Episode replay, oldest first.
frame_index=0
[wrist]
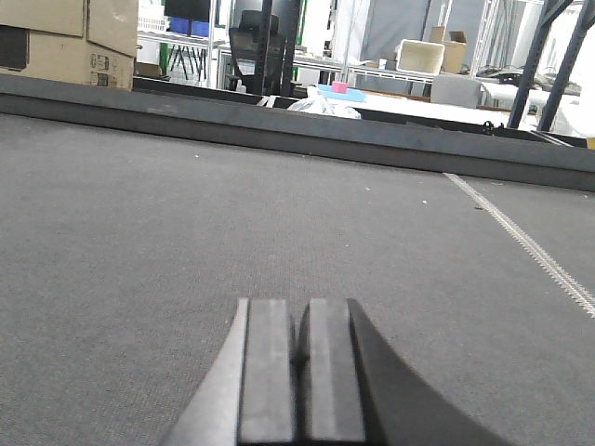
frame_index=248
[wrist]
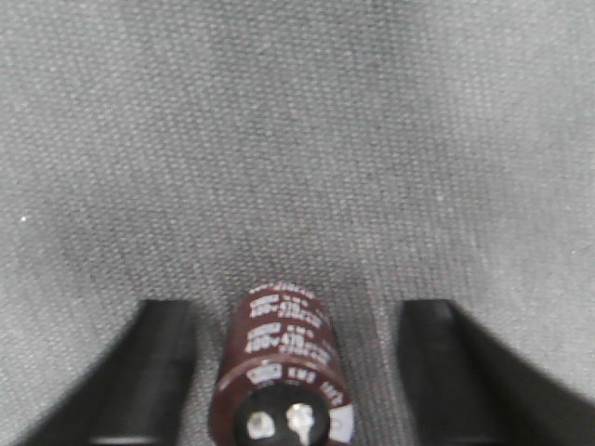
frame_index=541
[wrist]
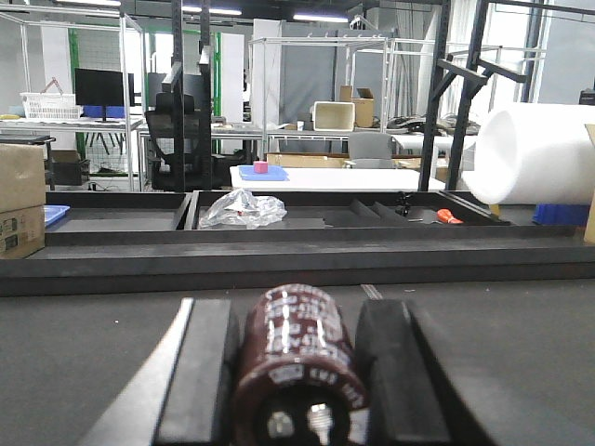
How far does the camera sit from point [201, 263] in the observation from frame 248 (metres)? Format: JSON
{"estimate_m": 0.133}
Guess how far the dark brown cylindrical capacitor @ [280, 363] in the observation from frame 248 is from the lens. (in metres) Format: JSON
{"estimate_m": 0.091}
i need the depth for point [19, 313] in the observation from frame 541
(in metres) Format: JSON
{"estimate_m": 0.809}
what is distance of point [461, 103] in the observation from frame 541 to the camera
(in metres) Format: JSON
{"estimate_m": 1.554}
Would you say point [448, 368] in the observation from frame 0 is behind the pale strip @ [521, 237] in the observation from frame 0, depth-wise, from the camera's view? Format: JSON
{"estimate": false}
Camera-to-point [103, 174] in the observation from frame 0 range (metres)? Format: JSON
{"estimate_m": 0.666}
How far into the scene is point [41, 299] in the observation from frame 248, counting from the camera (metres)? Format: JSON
{"estimate_m": 0.134}
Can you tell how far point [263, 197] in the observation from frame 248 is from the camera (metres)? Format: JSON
{"estimate_m": 0.130}
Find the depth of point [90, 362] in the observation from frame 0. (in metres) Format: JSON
{"estimate_m": 0.311}
